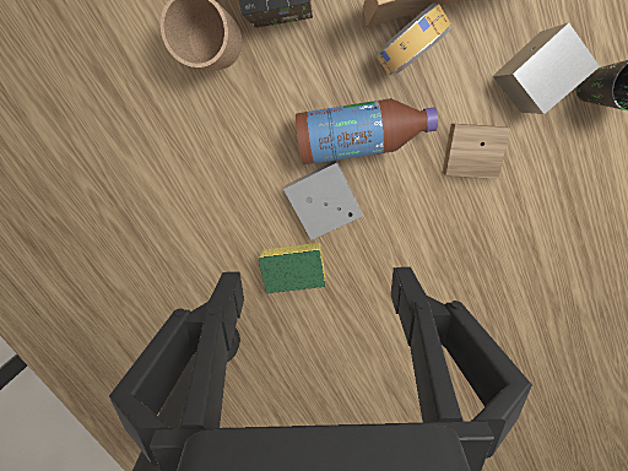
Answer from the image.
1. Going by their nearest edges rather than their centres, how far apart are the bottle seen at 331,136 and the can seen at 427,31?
around 27 mm
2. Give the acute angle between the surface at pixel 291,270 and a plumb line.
around 90 deg
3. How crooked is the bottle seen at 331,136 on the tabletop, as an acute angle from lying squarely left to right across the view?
around 9 deg
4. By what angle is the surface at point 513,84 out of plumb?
around 1 deg
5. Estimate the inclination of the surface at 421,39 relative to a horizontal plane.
around 2 deg
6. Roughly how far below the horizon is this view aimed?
around 69 deg
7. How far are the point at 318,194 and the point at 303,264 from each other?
around 109 mm
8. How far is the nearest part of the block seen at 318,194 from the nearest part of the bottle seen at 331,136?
around 5 mm
